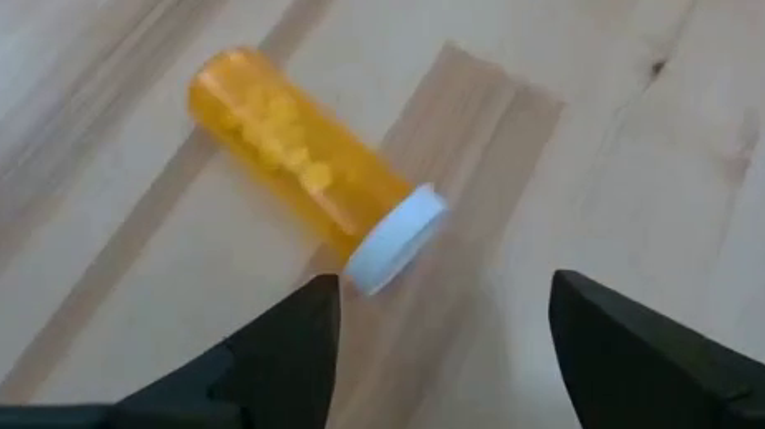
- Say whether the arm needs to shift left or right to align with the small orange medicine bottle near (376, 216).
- left
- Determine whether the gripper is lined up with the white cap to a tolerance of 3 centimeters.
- Yes.
